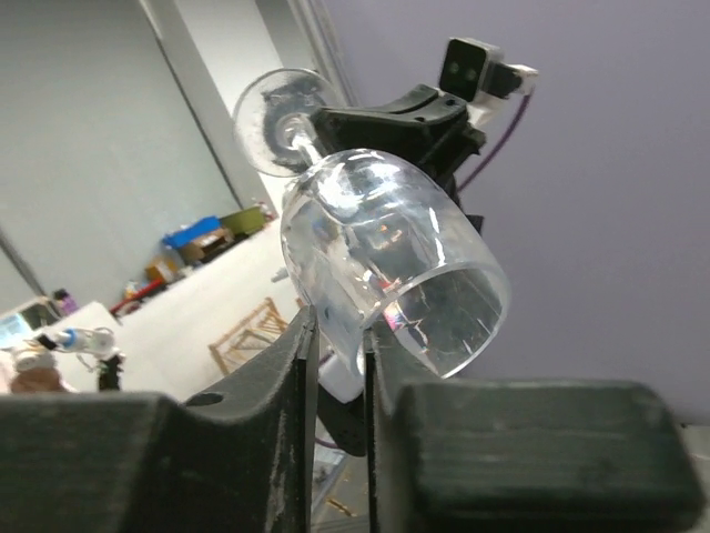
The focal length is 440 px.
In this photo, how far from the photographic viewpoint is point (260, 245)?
3.11m

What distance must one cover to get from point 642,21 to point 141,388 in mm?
2531

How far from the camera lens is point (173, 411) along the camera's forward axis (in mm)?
35

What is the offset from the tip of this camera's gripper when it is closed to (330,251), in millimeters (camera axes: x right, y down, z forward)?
(-9, -21, 13)

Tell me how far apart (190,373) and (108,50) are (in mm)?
2156

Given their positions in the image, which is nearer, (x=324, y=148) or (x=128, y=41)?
(x=324, y=148)

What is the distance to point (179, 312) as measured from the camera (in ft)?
8.42

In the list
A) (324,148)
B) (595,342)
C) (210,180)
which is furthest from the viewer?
(210,180)

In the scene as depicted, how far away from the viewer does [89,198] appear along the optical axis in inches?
101.75

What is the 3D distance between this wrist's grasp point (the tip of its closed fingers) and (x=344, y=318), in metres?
0.004

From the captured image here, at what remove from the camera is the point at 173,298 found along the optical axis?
2560 mm

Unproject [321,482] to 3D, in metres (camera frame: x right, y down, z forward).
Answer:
(-0.083, 0.430, 0.853)

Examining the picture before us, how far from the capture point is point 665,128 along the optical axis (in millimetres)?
530

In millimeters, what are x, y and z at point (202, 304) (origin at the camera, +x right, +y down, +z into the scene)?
(-992, 255, 2683)

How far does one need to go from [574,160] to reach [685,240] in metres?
0.18

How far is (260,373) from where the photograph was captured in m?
0.09

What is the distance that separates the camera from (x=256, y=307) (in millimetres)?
2953

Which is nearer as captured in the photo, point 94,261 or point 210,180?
point 94,261

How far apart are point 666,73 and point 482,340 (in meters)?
0.51

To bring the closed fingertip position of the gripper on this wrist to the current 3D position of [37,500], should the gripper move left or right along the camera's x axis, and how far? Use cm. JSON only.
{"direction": "left", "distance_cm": 1.9}

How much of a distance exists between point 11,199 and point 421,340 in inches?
112.00

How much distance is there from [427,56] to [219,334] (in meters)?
2.42

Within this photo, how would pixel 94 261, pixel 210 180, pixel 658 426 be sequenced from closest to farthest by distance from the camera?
1. pixel 658 426
2. pixel 94 261
3. pixel 210 180

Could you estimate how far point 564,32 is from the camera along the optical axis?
0.54m

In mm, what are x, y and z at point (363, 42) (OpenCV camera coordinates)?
(0, -345, 679)

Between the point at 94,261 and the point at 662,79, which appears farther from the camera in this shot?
the point at 94,261

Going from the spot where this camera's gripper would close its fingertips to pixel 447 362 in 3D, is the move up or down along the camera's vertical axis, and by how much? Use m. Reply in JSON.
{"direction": "down", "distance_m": 0.026}
